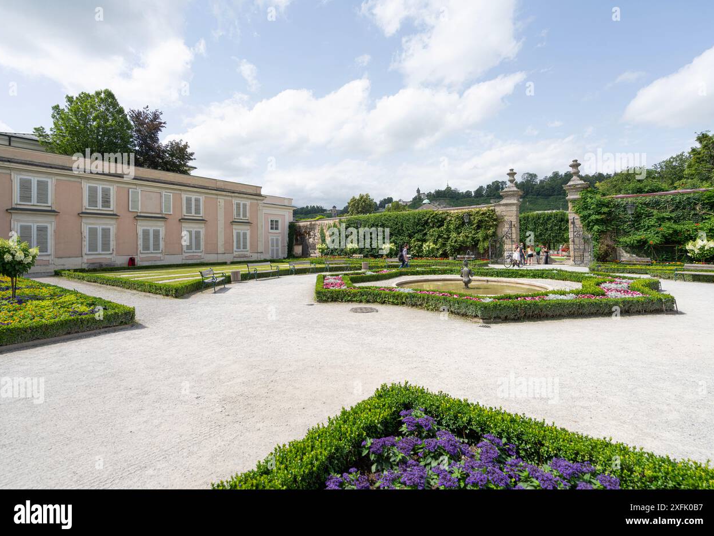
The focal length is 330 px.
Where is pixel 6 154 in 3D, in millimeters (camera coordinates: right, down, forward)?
(-21398, -6924, 20217)

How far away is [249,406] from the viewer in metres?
4.21

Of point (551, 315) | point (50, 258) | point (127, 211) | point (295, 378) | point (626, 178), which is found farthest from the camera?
point (626, 178)

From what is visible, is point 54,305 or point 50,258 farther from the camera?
point 50,258

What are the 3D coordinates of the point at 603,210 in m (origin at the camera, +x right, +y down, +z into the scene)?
(16.69, -3.91, 22.25)

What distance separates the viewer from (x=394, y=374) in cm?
516

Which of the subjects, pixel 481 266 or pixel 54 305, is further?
pixel 481 266

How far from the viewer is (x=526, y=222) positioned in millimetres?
31917

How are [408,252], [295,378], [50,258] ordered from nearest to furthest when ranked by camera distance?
[295,378] → [50,258] → [408,252]

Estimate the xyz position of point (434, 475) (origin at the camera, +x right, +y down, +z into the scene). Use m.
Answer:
(0.59, 1.56, 2.50)

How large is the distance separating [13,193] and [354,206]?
176 feet

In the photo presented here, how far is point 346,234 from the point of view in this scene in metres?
35.5

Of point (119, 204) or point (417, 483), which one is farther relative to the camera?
point (119, 204)

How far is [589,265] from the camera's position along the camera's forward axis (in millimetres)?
21952

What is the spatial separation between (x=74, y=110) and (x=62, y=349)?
36716mm

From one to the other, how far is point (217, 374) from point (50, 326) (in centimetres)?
478

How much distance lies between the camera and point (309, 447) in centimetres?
280

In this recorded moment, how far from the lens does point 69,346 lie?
684 cm

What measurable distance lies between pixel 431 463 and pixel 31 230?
27806 mm

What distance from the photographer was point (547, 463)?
272 centimetres

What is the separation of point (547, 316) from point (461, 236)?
1947 centimetres
